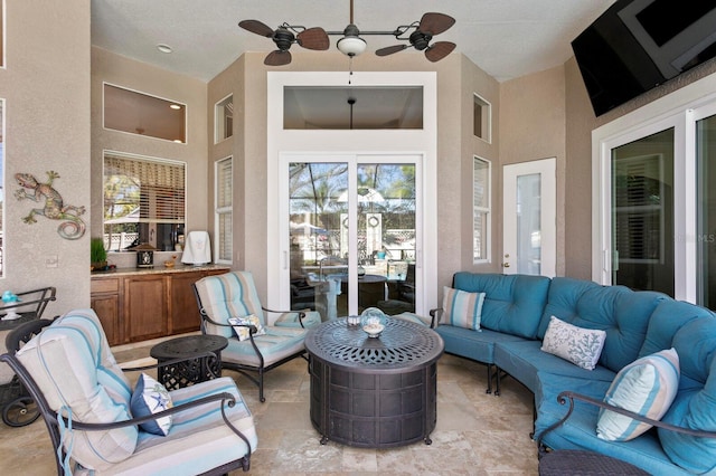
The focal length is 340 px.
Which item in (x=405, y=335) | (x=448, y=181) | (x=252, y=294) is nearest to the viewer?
(x=405, y=335)

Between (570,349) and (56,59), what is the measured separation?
4946 millimetres

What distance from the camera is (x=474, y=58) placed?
14.6 ft

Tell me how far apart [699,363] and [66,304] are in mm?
4560

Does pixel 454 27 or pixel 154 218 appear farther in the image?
pixel 154 218

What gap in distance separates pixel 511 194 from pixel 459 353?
8.85ft

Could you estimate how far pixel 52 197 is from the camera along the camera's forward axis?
3.03 meters

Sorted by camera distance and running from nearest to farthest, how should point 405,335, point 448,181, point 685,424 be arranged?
1. point 685,424
2. point 405,335
3. point 448,181

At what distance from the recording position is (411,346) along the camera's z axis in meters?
2.40

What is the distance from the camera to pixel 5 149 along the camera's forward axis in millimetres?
2859

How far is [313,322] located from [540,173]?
3594 mm

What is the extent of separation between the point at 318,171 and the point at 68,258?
2.72 m

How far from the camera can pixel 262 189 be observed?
441 cm

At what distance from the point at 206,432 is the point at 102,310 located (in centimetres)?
324

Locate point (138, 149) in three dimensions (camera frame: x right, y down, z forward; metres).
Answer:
(-3.04, -1.23, 4.71)

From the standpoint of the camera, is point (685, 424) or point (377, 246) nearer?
point (685, 424)

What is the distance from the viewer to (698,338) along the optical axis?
171 centimetres

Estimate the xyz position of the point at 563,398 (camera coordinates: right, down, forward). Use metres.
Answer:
(1.05, 0.82, 1.74)

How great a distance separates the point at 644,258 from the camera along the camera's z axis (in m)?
3.32

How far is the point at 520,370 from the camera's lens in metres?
2.60

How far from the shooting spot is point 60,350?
1422 millimetres

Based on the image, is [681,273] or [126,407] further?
[681,273]

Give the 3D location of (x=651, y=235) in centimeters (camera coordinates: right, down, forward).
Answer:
(279, -3, 323)
